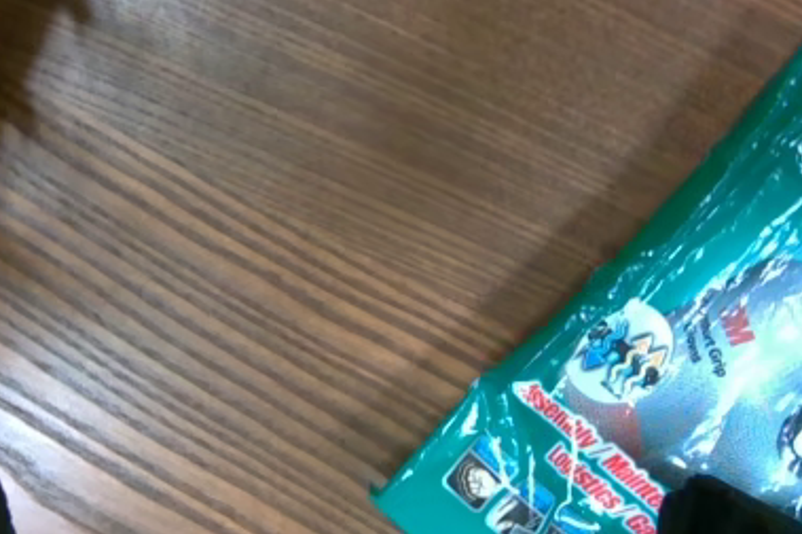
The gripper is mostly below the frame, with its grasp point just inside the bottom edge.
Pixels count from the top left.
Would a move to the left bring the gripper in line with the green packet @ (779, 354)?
No.
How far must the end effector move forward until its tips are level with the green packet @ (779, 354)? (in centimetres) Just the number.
9.8
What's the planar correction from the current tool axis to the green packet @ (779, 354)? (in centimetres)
right: 12.7 / down: 3.8
